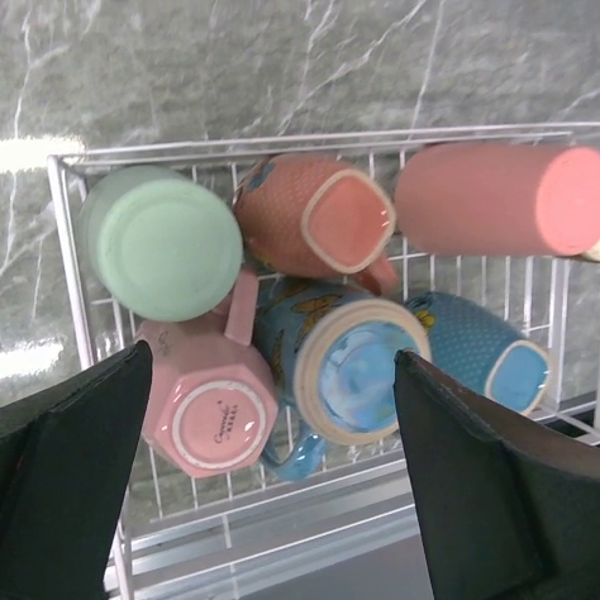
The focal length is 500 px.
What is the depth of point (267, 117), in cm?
38.3
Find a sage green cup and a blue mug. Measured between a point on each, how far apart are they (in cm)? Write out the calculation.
Sage green cup: pixel (160, 239), depth ≈ 20.4 cm
Blue mug: pixel (328, 339), depth ≈ 25.6 cm
Difference across the image ≈ 8.6 cm
Depth difference = 25.6 − 20.4 = 5.2 cm
Straight-line distance = √(difference across the image² + depth difference²) = √(8.6² + 5.2²) = 10.0 cm
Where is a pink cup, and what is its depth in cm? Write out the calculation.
Position in the image: (468, 198)
Opposite edges: (505, 143), (505, 255)
Apparent size = 255 − 143 = 112 px
Actual size ≈ 6.8 cm
Distance = focal length × actual size / apparent size = 500 × 6.8 / 112 = 30.4 cm
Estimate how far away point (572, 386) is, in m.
0.549
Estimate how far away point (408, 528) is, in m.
0.502
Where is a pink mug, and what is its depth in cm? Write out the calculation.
Position in the image: (314, 217)
Opposite edges: (308, 276), (333, 160)
Apparent size = √((333 − 308)² + (276 − 160)²) = 119 px
Actual size ≈ 6.5 cm
Distance = focal length × actual size / apparent size = 500 × 6.5 / 119 = 27.3 cm
